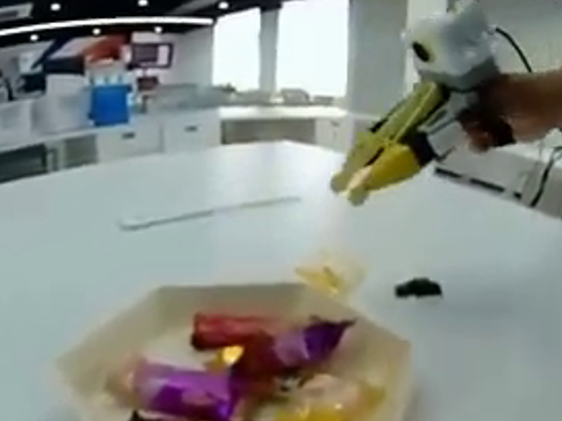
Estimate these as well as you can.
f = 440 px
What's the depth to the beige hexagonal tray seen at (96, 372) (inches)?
9.4 inches

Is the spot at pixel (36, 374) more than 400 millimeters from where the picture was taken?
nope

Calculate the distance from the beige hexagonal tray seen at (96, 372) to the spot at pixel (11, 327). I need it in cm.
14.4 centimeters

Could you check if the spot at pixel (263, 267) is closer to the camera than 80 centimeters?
yep

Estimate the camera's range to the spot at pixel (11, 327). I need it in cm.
31.9 centimeters

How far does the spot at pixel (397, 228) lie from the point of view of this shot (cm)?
60.4 centimeters

